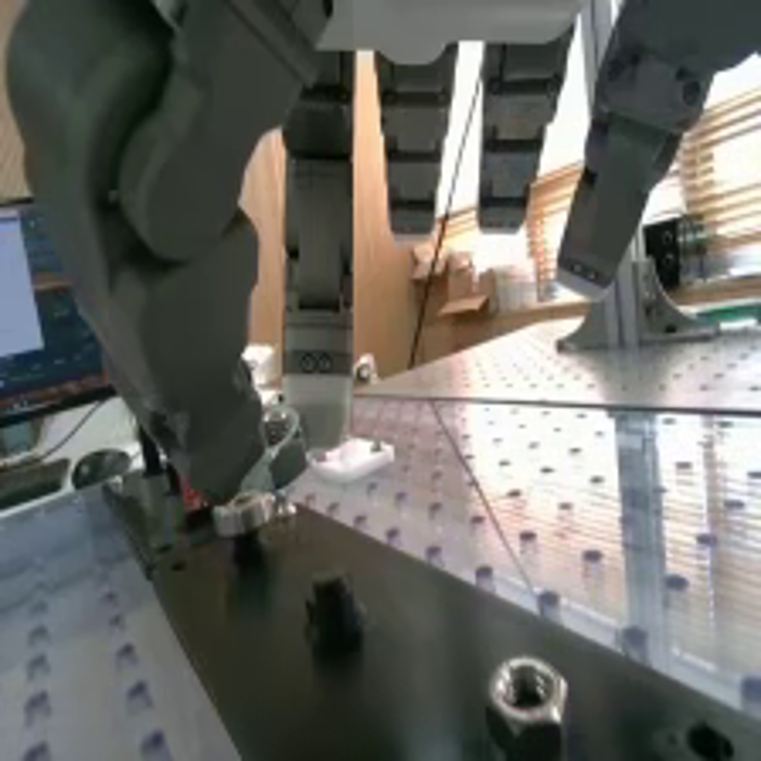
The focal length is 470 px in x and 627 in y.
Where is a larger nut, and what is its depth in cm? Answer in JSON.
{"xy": [528, 694], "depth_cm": 7.9}
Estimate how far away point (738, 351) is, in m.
0.33
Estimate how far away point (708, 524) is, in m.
0.15
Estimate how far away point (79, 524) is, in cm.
29.5
